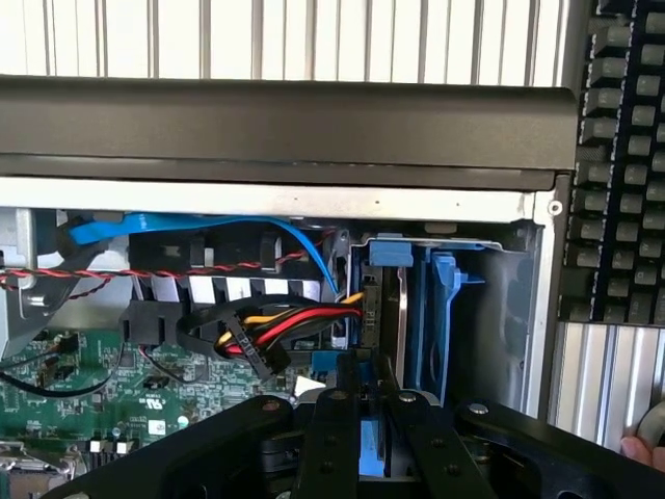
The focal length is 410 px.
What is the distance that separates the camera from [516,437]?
0.09 m

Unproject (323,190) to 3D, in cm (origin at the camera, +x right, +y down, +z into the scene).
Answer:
(-0.3, -2.2, 14.3)

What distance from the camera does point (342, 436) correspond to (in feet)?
0.28

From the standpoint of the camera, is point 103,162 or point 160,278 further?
point 160,278

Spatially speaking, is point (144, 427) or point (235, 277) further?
point (144, 427)

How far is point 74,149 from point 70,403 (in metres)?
0.26

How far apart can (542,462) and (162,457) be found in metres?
0.08

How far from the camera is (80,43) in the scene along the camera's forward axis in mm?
311

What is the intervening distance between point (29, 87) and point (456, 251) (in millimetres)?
182

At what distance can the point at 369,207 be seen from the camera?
5.64 inches

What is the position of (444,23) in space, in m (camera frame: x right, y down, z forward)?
(0.083, -0.172, 0.302)

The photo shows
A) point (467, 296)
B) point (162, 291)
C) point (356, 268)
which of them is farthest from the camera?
point (162, 291)

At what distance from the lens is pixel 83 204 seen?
148 millimetres

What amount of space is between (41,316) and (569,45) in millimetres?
403

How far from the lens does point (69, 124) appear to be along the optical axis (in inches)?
5.64

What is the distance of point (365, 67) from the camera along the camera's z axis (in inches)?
12.07

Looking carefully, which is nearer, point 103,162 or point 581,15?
point 103,162

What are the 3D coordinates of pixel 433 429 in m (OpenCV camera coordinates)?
(0.022, 0.038, 0.089)

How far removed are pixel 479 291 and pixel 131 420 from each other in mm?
284

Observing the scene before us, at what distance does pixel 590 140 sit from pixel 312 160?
23.1 cm

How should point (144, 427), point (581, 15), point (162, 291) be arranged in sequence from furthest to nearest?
point (144, 427) > point (581, 15) > point (162, 291)

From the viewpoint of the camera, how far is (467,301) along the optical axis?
0.21 m

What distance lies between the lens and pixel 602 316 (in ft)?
0.94
